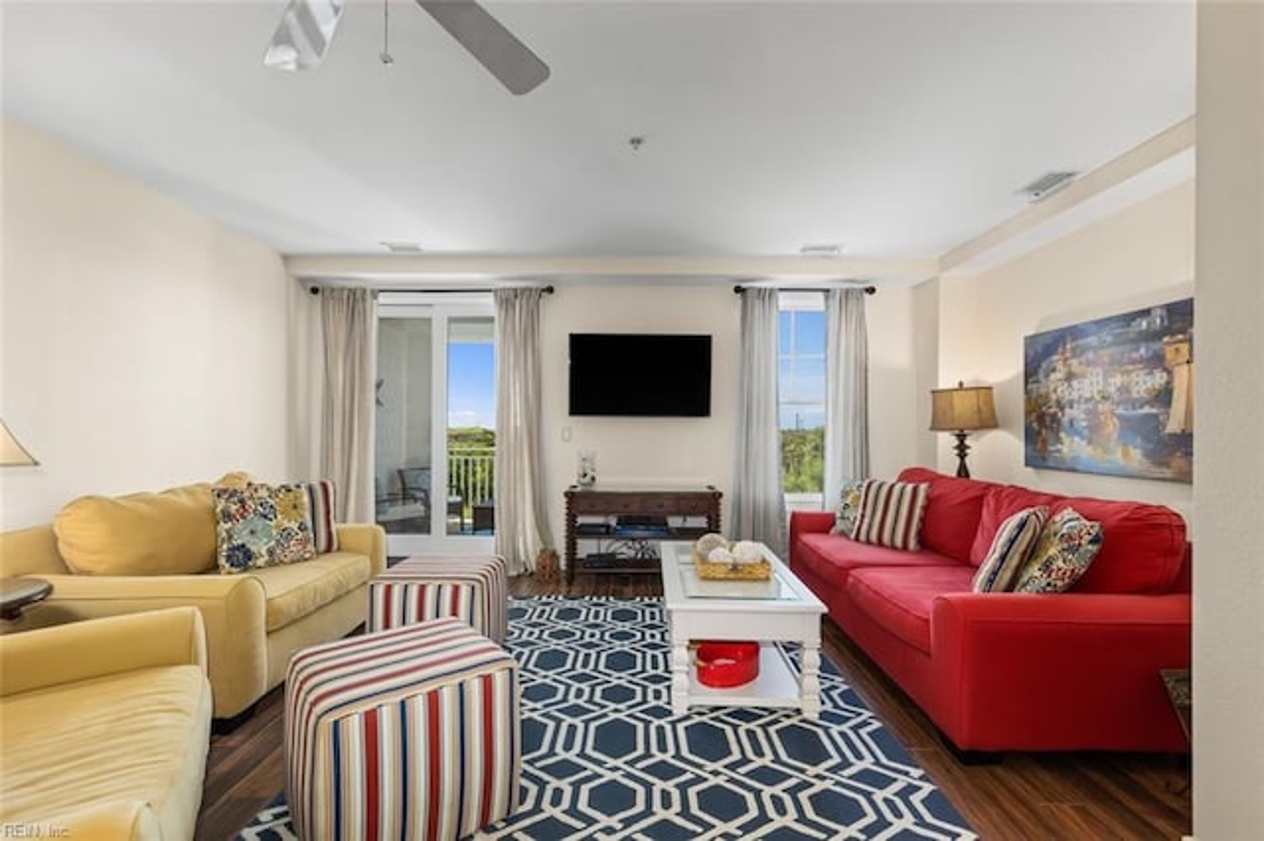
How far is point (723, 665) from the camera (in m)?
2.576
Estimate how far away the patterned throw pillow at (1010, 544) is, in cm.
237.1
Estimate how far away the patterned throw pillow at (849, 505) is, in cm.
396.9
